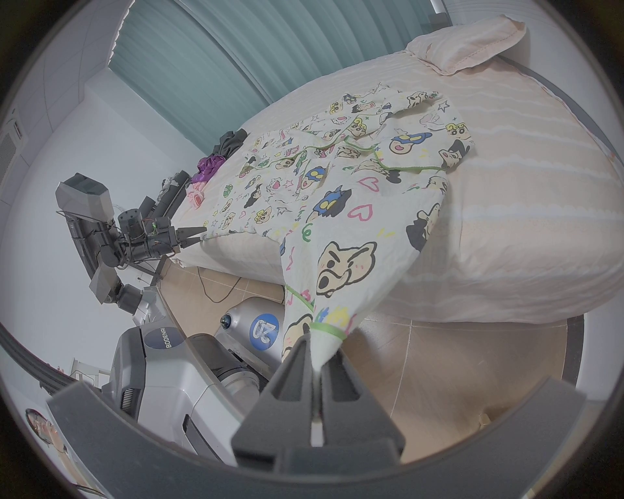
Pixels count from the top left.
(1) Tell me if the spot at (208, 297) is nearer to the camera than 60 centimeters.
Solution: no
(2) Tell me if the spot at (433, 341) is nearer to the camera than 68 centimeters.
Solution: yes
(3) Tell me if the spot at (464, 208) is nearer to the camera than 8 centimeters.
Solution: no
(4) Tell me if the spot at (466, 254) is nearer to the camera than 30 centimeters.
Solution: yes
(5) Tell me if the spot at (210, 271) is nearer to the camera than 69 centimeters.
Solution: no
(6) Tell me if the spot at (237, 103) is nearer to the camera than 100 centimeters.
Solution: no
